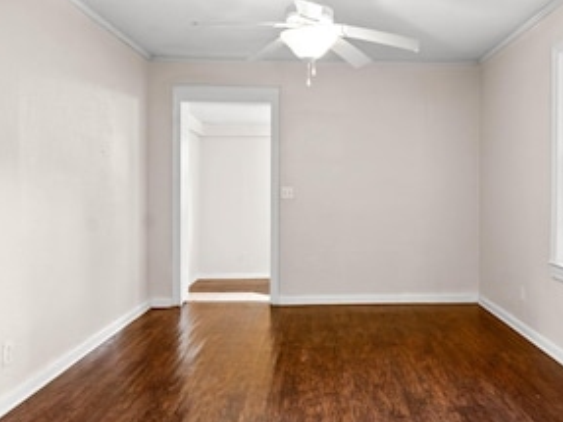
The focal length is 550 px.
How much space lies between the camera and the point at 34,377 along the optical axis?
3.59 metres

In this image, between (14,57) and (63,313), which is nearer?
(14,57)

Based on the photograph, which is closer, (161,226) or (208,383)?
(208,383)

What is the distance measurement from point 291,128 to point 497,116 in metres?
2.08

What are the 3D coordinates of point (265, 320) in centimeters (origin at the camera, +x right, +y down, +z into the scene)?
(-12, 102, 527)

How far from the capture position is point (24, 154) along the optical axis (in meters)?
3.47

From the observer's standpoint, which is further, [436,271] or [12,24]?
[436,271]

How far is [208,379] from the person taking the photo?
144 inches

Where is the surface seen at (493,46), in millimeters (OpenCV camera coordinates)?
(2018, -1562, 5001)

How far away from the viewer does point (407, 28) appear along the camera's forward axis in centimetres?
449

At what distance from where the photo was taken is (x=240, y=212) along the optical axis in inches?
342

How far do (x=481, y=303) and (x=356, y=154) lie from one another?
80.5 inches

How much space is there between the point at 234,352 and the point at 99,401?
1.14 metres

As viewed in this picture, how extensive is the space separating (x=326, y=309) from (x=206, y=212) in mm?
3531

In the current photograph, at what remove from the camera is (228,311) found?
575 cm

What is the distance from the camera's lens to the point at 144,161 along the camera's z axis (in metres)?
5.75

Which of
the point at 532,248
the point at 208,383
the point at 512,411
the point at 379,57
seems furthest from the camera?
the point at 379,57

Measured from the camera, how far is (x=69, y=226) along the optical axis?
4.09 meters

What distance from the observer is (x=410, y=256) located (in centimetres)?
579

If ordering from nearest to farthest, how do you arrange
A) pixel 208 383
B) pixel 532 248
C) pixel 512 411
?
pixel 512 411 < pixel 208 383 < pixel 532 248

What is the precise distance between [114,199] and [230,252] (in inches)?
152

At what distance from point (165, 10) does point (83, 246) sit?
1.85 m

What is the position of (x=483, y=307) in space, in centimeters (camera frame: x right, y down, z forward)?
(209, 99, 549)
